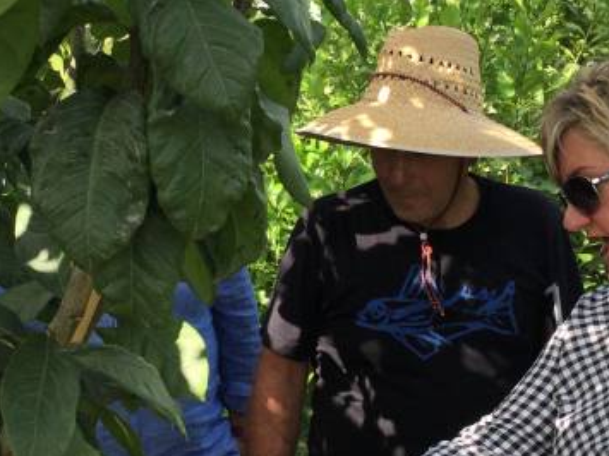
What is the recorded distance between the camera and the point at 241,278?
11.1ft

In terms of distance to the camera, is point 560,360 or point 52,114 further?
point 560,360

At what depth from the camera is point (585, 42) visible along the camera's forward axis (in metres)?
4.46

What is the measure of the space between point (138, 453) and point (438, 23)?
2.90m

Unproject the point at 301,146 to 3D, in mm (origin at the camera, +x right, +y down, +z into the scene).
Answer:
(-12, -290, 4387)

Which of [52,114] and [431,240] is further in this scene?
[431,240]

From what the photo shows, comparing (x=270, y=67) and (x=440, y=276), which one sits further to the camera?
(x=440, y=276)

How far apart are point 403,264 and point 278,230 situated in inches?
63.2

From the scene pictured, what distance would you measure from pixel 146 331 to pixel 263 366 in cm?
191

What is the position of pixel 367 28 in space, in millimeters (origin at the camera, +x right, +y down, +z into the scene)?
(223, -702, 4324)

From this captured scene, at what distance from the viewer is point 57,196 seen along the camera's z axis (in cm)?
106

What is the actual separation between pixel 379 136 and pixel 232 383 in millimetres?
1057

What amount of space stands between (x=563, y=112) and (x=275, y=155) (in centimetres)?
79

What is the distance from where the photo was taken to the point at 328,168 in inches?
164

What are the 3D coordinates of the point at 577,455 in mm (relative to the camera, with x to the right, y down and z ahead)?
(421, 351, 1914)

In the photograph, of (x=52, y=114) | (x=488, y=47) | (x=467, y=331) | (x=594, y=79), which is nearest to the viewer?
(x=52, y=114)

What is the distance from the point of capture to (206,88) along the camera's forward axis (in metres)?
1.03

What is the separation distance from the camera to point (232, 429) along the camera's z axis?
11.8 ft

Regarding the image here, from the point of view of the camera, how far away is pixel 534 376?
82.5 inches

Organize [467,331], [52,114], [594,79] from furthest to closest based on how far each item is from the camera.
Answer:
[467,331] > [594,79] > [52,114]

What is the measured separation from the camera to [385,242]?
9.65 feet

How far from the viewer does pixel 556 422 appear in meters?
2.03

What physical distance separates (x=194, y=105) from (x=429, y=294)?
1.82 meters
